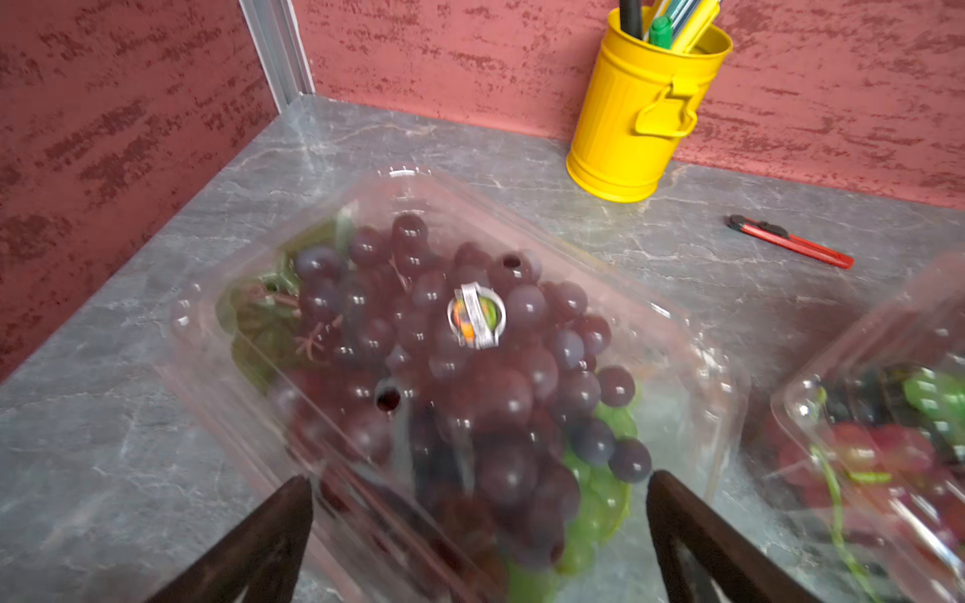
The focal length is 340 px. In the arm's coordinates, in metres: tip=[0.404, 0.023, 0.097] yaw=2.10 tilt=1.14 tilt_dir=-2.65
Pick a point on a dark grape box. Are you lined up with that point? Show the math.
Dark grape box: pixel (866, 432)
Spot straight below the gripper: (463, 530)
Gap right in the picture ≈ 0.172 m
Gap up in the picture ≈ 0.029 m
Picture right, in the arm's axes = (cos(yaw), sin(yaw)) = (cos(2.10), sin(2.10)) = (-0.505, 0.863)
Picture up, in the arm's axes = (-sin(yaw), cos(yaw)) = (-0.863, -0.505)
Move = gap right · picture right + gap up · picture up = 0.172 · (-0.505, 0.863) + 0.029 · (-0.863, -0.505) = (-0.112, 0.134) m
Goal = tip + move = (0.404, 0.023) + (-0.112, 0.134) = (0.292, 0.157) m
Length of the move = √((-0.112)² + 0.134²) = 0.175 m
Lined up (within 0.02 m)? 0.175 ≥ 0.02, so no
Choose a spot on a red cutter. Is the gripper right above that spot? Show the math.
Red cutter: pixel (765, 231)
Spot straight below the gripper: (463, 530)
Gap right in the picture ≈ 0.258 m
Gap up in the picture ≈ 0.207 m
Picture right, in the arm's axes = (cos(yaw), sin(yaw)) = (cos(2.10), sin(2.10)) = (-0.505, 0.863)
Picture up, in the arm's axes = (-sin(yaw), cos(yaw)) = (-0.863, -0.505)
Move = gap right · picture right + gap up · picture up = 0.258 · (-0.505, 0.863) + 0.207 · (-0.863, -0.505) = (-0.309, 0.118) m
Goal = tip + move = (0.404, 0.023) + (-0.309, 0.118) = (0.095, 0.141) m
Length of the move = √((-0.309)² + 0.118²) = 0.331 m
Lined up (within 0.02 m)? 0.331 ≥ 0.02, so no
